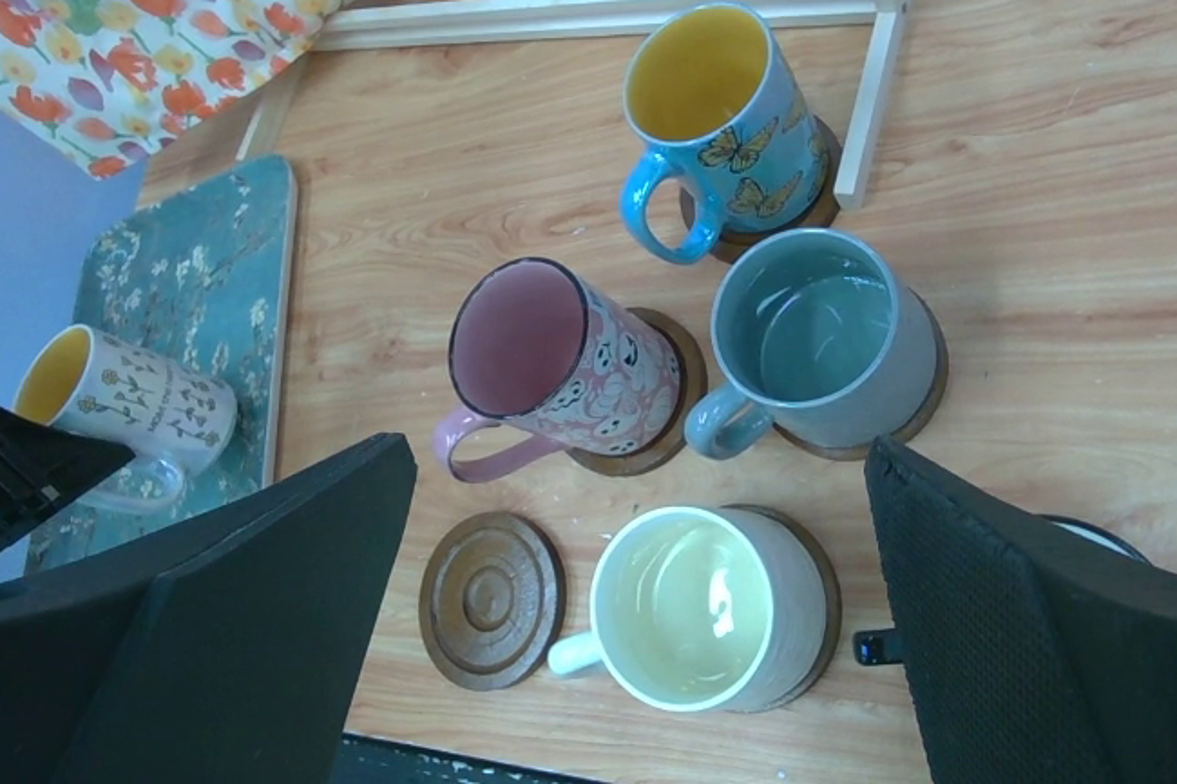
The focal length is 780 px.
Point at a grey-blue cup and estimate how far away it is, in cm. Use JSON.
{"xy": [819, 321], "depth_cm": 44.6}
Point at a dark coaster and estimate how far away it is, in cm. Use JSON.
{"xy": [495, 589], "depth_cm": 50.1}
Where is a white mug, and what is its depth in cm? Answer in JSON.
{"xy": [708, 603], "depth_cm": 43.4}
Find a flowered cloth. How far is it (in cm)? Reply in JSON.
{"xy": [116, 22], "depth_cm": 63.1}
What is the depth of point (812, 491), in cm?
43.7
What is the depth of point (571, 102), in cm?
60.6
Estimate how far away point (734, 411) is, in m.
0.383
